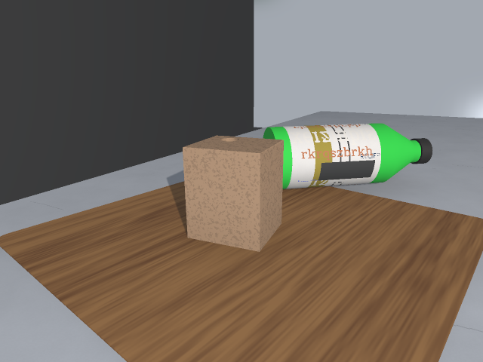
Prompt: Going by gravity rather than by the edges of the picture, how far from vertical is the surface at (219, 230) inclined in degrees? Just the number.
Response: 0

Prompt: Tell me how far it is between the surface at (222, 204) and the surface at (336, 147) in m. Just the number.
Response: 0.162

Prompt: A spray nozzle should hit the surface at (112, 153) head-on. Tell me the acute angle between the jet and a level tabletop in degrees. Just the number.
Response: 0

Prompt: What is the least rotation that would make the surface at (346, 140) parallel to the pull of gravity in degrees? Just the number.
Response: 39

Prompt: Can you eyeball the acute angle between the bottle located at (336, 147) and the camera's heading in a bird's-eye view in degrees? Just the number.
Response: 80

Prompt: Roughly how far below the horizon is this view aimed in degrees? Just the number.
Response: 17

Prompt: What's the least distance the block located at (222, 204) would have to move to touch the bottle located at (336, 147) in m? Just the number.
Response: 0.058

